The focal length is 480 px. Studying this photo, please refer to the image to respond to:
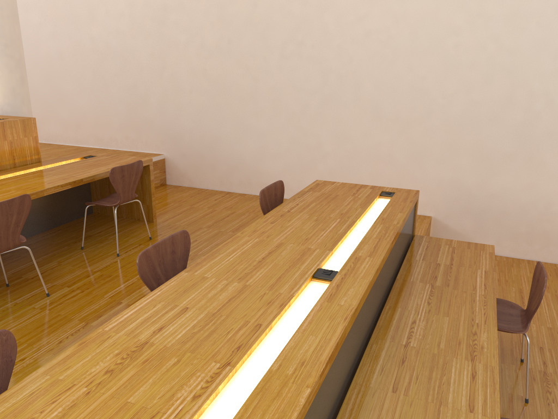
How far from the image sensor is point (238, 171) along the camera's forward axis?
5.53 m

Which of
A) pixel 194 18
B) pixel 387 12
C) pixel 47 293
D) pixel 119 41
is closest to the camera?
pixel 47 293

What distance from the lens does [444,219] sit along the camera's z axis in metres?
4.78

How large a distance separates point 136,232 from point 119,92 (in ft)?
7.74

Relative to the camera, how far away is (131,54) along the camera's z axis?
223 inches

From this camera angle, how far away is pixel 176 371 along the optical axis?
1393mm

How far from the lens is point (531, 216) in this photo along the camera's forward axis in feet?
14.7

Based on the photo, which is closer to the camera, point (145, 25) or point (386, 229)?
point (386, 229)

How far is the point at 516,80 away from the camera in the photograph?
13.8 feet

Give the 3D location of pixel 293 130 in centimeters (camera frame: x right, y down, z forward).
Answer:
(15, -84, 514)

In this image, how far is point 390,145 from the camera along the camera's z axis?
15.7 ft

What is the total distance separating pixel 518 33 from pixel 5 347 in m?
4.36

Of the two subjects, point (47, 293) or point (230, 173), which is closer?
point (47, 293)

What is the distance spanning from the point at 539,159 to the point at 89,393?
4244 millimetres

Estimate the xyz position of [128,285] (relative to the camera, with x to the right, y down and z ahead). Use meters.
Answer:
(-1.02, 0.51, 3.28)

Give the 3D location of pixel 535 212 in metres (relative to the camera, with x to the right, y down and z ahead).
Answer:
(2.36, 0.03, 4.44)

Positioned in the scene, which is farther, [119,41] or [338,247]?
[119,41]

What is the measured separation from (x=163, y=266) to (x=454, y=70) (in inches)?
135

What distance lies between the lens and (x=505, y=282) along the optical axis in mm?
4086

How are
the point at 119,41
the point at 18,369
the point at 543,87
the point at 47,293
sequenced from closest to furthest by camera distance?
1. the point at 18,369
2. the point at 47,293
3. the point at 543,87
4. the point at 119,41

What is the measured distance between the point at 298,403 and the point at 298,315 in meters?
0.50

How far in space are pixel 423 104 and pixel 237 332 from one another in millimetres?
3609

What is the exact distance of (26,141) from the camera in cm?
406
